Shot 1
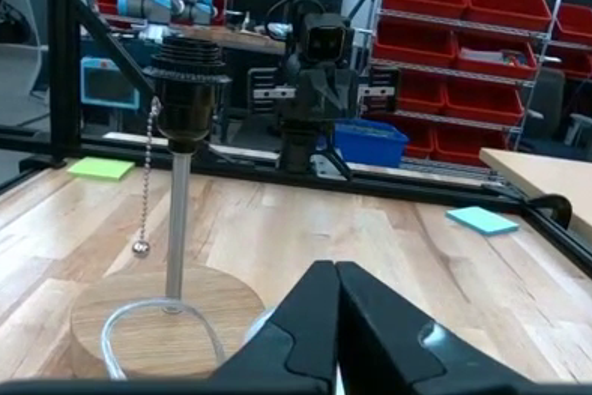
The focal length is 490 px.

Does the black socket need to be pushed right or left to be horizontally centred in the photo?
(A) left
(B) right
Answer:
B
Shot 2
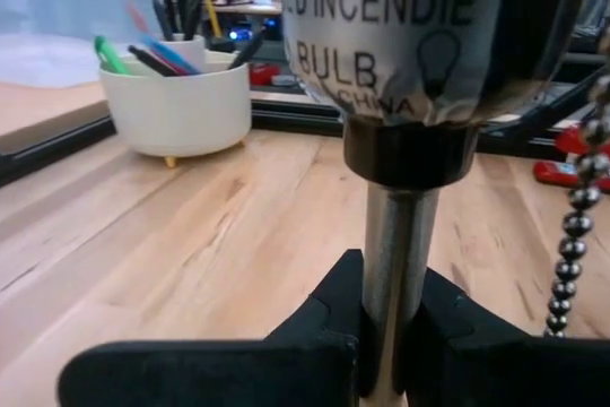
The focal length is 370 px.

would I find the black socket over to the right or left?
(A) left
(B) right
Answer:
B
